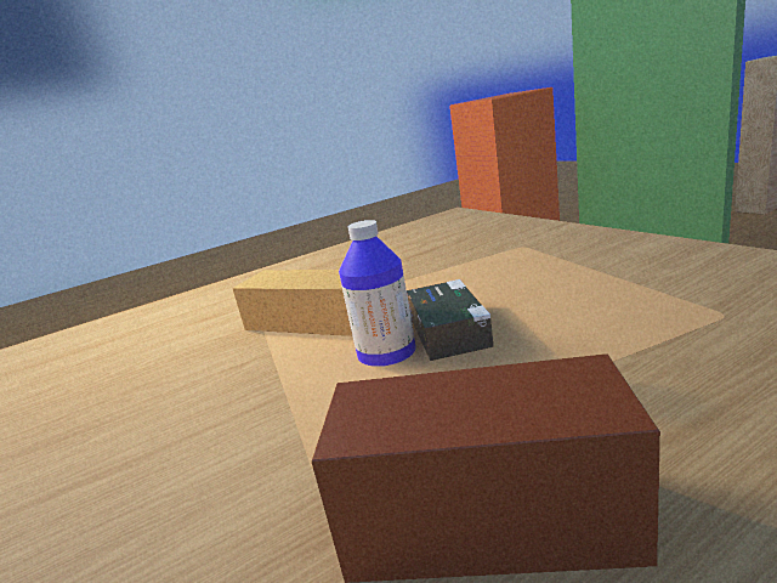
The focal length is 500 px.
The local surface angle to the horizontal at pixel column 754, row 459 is 0°.
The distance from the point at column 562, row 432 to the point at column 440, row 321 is 0.281 meters.
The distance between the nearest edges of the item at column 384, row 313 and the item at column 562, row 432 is 0.182 meters.
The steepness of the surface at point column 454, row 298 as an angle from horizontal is 0°.
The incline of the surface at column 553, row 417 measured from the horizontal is 0°.
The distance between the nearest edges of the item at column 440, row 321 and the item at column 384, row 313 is 0.008 meters.
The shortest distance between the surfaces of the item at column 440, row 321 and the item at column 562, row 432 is 0.181 meters.
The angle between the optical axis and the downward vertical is 70°.
